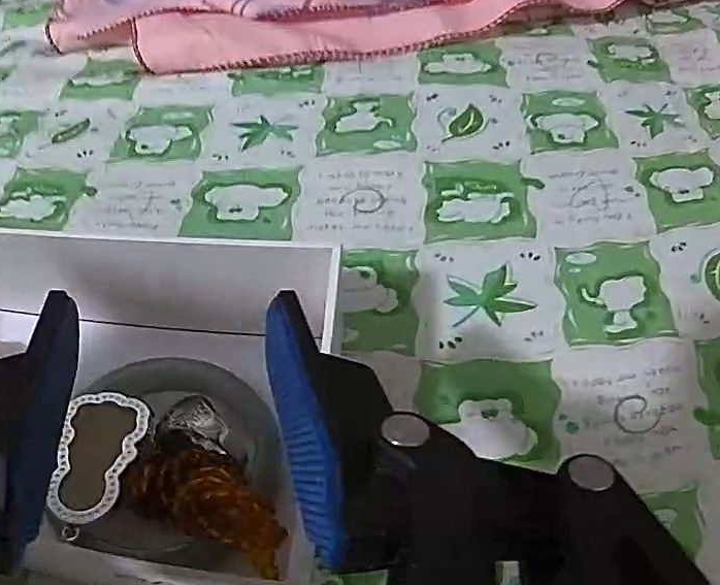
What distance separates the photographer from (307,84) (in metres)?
0.297

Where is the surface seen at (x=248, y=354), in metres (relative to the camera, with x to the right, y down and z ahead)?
(-0.035, 0.020, 0.202)

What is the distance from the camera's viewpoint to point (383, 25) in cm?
31.3

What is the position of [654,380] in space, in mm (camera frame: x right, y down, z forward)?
(98, 32, 191)

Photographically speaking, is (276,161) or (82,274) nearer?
(82,274)

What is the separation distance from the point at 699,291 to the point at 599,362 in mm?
53

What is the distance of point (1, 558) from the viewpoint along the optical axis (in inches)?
2.37

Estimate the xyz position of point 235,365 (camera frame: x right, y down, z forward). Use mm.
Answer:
(-38, 24, 198)

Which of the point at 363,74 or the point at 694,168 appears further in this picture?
the point at 363,74

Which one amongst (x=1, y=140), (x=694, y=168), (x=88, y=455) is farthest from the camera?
(x=1, y=140)

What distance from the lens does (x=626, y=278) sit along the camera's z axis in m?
0.218

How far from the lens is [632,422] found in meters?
0.183

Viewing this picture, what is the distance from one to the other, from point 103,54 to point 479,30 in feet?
0.698

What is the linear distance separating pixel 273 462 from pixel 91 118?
212 millimetres

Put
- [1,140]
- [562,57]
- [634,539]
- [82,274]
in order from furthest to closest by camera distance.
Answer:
[562,57] → [1,140] → [82,274] → [634,539]

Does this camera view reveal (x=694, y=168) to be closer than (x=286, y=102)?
Yes

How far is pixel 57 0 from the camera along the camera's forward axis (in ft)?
1.217

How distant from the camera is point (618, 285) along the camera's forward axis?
21.6 cm

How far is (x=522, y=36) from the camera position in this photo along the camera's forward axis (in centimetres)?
31.8

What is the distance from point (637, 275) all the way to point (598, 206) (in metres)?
0.036

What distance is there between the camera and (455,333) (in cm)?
20.8

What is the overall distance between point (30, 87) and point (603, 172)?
11.76 inches

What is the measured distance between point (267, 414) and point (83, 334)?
0.076 metres
